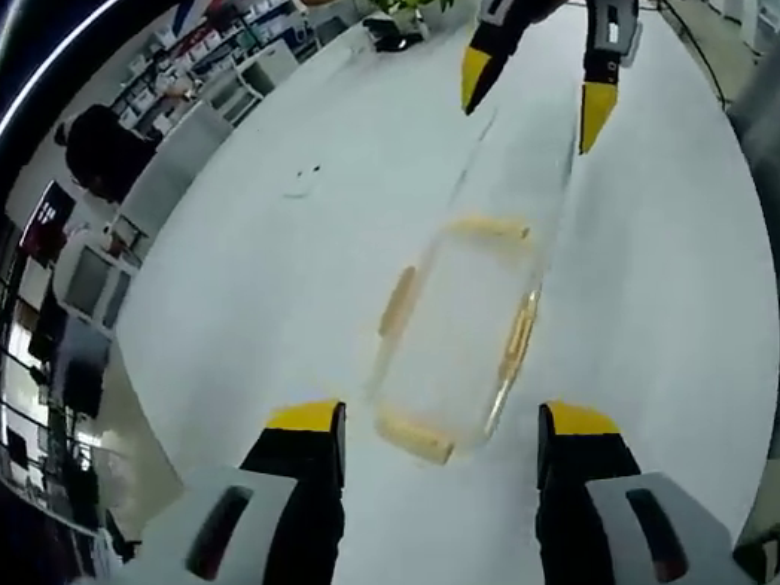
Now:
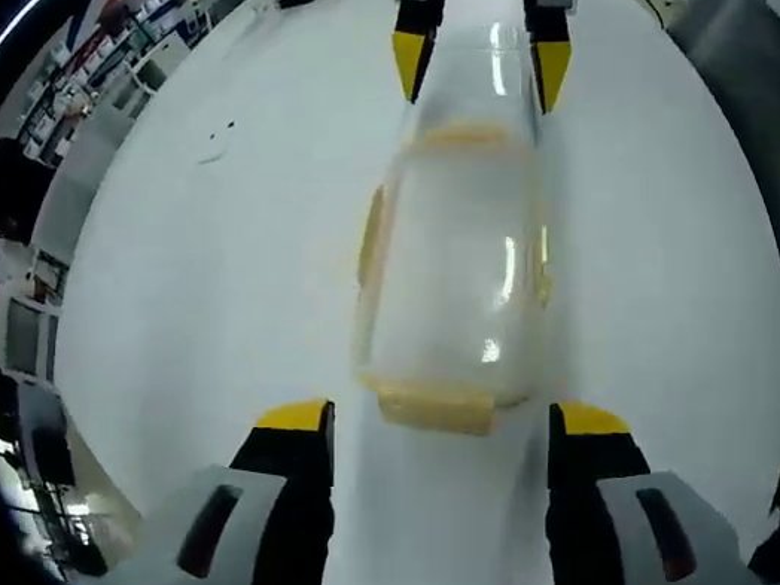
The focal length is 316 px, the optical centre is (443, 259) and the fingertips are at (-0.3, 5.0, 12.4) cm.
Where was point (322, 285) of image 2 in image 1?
[357, 329]
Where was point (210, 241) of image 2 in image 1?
[282, 268]
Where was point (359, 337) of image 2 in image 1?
[374, 377]
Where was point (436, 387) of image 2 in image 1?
[419, 425]
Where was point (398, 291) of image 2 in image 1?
[408, 349]
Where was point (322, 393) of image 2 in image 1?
[336, 396]
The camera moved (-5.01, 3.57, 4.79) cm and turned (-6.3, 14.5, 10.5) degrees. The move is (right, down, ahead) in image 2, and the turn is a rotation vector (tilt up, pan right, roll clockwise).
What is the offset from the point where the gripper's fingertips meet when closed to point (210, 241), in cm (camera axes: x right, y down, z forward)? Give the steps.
Match in image 1: (282, 268)
Lens distortion: too large to triangulate
Depth by eye ≈ 24.1 cm
Right of the camera ≈ -22.2 cm
Down from the camera ≈ -1.7 cm
Offset = (right, down, depth) - fingertips = (-22.2, -1.7, 24.1) - (-0.3, 5.0, 12.4) = (-21.9, -6.7, 11.7) cm
Between the fingers? no
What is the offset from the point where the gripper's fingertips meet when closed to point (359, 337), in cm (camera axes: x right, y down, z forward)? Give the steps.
Match in image 1: (374, 377)
Lens distortion: small
Corrected for the turn = (374, 377) rotated by (6.3, -14.5, -10.5) degrees = (310, 365)
Disparity in x = 310 - 359 = -49 px
Pixels from centre = 310 - 443 = -133 px
Depth = (focal length × move right - pixels from centre × move ahead) / disparity = (316 × (-5.01) - (-133) × 4.79) / (-49) = (-1583.16 - (-637.07)) / (-49) = -946.09 / (-49) = 19.3 cm
Right of the camera ≈ -5.3 cm
Down from the camera ≈ 4.9 cm
Offset = (right, down, depth) - fingertips = (-5.3, 4.9, 19.3) - (-0.3, 5.0, 12.4) = (-5.0, -0.1, 6.9) cm
Between the fingers? no
